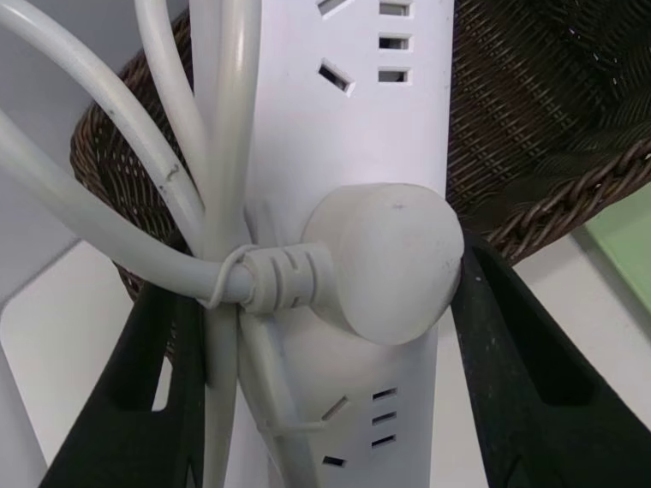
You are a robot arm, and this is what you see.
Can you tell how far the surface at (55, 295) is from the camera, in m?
0.446 m

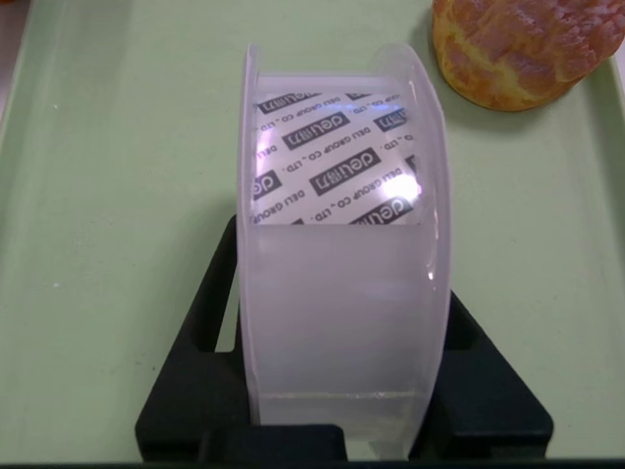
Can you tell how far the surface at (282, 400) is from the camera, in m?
0.084 m

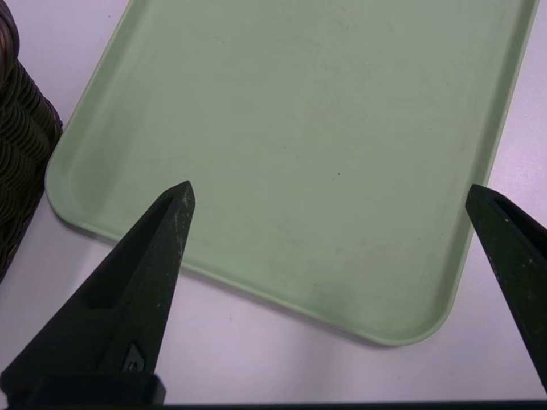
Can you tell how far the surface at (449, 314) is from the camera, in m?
0.209 m

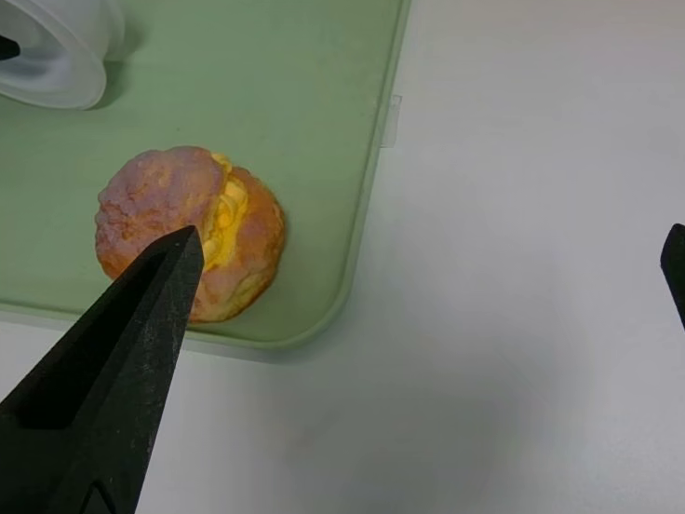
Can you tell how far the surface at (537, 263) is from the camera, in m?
0.254 m

